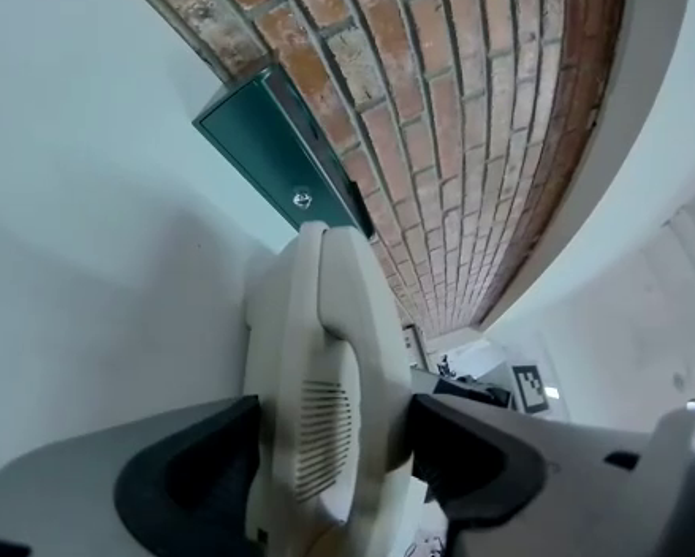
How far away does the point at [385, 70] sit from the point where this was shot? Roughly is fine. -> Approximately 27 cm.
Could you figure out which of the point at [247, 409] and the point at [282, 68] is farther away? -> The point at [282, 68].
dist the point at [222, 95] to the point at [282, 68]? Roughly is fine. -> Approximately 14 cm.
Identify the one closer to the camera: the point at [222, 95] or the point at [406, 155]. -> The point at [222, 95].
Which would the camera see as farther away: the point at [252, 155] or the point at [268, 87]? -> The point at [252, 155].
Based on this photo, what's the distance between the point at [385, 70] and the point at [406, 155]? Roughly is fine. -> Approximately 17 cm.
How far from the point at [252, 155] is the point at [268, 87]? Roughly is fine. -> Approximately 6 cm.
